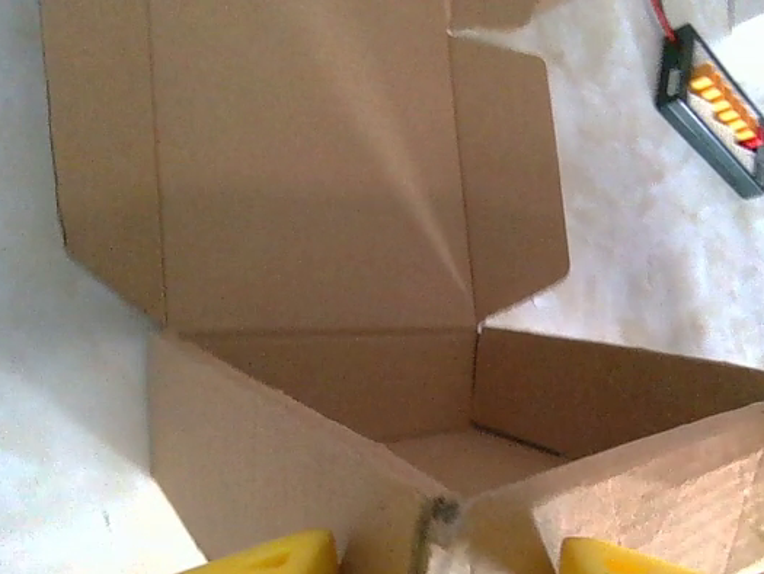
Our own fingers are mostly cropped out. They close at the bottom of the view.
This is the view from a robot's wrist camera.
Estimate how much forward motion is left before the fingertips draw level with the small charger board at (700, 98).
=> 38.7 centimetres
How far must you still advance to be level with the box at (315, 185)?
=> 17.1 centimetres
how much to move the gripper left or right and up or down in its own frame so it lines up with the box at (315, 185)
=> 5.4 centimetres left / 3.1 centimetres up
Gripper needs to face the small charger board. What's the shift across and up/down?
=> 18.5 centimetres right / 5.8 centimetres up
